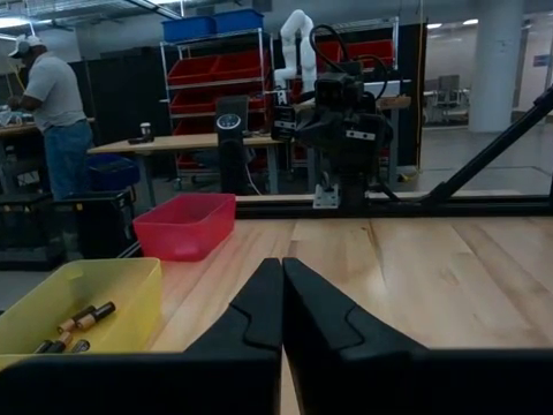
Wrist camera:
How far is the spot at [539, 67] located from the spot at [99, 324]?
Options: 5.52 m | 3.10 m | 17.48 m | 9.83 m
5.52 m
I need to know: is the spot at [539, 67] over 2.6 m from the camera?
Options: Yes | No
Yes
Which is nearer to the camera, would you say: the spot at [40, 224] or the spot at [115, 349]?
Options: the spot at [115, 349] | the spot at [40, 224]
the spot at [115, 349]
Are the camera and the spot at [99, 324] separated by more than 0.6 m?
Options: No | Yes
No
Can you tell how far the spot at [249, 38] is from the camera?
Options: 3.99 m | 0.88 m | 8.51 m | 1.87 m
3.99 m
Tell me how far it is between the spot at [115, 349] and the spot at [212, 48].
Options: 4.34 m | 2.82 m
4.34 m
